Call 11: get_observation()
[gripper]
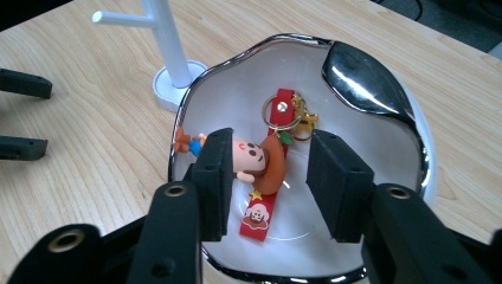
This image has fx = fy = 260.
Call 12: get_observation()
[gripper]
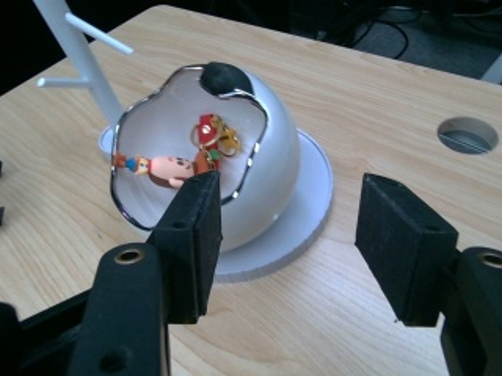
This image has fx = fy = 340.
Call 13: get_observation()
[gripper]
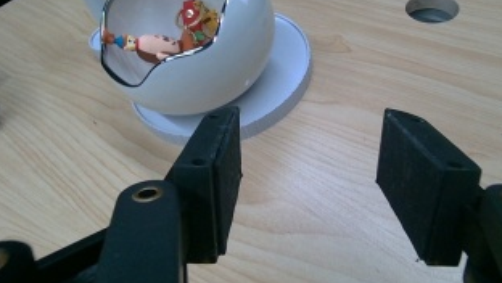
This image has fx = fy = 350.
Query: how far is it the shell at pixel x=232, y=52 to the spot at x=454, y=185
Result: 18 cm or so.
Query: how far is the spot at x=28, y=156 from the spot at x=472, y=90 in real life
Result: About 38 cm, straight-line.
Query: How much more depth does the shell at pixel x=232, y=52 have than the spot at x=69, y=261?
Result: The shell at pixel x=232, y=52 is 15 cm farther back.
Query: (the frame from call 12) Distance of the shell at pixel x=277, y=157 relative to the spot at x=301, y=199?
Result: Just about 8 cm.
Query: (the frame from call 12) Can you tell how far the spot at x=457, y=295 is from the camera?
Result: The spot at x=457, y=295 sits about 7 cm away.
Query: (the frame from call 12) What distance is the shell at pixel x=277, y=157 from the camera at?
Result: It's roughly 20 cm from the lens.
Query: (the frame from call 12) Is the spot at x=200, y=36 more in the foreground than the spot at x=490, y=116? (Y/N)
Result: N
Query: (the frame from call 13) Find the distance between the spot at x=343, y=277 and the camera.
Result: It's roughly 20 cm from the lens.
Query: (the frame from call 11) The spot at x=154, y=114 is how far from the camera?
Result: The camera is 25 cm from the spot at x=154, y=114.
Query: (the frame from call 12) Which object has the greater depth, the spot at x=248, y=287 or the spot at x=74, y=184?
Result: the spot at x=74, y=184
